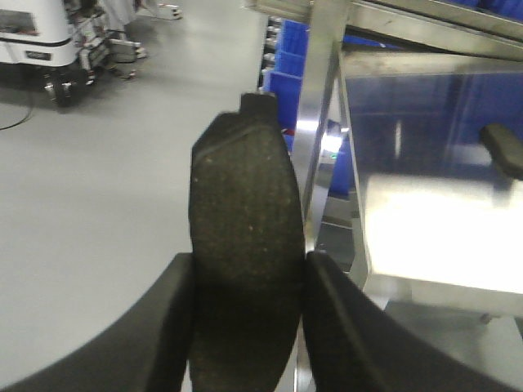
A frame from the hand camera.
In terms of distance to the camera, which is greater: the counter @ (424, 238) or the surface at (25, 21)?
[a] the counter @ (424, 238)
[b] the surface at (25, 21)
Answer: b
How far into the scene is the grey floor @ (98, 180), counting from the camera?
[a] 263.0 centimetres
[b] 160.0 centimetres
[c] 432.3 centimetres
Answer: b
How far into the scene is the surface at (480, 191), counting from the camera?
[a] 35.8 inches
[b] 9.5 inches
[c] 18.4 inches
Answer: c
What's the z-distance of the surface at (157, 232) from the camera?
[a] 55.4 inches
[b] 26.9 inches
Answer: a
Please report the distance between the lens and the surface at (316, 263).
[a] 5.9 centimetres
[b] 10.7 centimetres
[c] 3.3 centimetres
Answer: b
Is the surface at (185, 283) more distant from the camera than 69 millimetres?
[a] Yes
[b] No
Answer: a
